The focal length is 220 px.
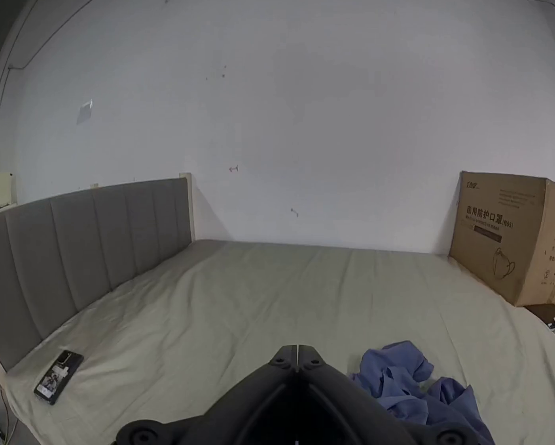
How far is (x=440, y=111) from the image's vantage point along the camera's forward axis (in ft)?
2.99

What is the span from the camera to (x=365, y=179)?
3.538ft

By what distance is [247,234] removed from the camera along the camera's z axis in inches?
48.83

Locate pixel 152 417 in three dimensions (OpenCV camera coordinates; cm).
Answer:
(-21.5, 29.9, 23.0)

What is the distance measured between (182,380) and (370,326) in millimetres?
442

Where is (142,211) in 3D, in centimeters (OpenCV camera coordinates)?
(-54.9, -6.0, 81.7)

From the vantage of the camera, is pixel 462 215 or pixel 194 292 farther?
pixel 462 215

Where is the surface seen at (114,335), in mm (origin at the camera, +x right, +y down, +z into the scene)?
(-416, 259, 418)

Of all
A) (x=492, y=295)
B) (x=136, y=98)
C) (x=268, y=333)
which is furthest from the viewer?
(x=136, y=98)

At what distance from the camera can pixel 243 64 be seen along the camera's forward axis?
1.06m

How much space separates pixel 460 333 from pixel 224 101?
4.636 ft

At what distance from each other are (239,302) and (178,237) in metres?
0.64

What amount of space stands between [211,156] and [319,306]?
978mm

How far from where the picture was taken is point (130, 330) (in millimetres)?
445

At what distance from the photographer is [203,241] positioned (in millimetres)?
1229

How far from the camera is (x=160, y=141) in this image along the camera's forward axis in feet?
3.98

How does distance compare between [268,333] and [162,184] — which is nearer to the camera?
[268,333]

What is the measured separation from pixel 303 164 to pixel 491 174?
0.94 m

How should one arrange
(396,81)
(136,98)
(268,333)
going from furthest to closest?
(136,98)
(396,81)
(268,333)

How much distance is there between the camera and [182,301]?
596mm

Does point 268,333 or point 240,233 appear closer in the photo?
point 268,333

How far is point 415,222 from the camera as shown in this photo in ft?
3.50

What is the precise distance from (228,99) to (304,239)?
877 millimetres
